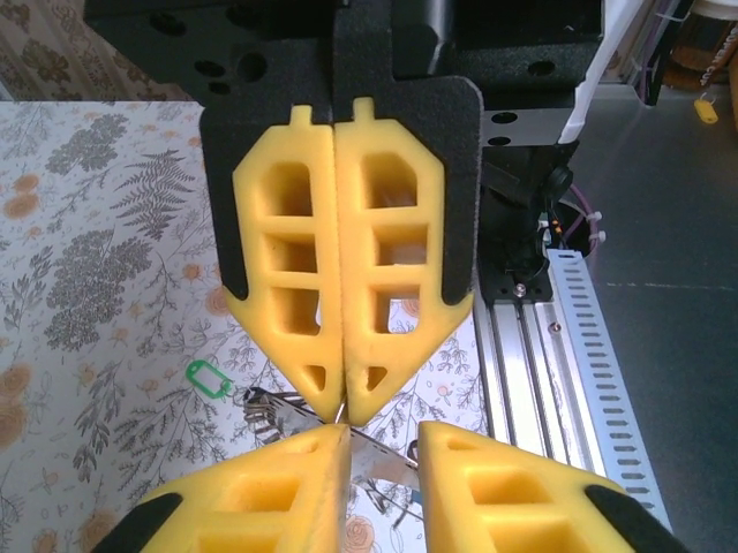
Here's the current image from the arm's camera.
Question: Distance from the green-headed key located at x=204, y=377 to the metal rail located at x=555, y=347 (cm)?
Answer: 33.6 centimetres

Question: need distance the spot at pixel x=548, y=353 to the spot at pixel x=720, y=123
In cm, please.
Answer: 47.3 centimetres

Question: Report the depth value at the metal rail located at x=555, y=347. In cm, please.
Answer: 43.6 centimetres

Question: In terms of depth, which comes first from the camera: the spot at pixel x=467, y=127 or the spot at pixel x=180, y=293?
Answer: The spot at pixel x=467, y=127

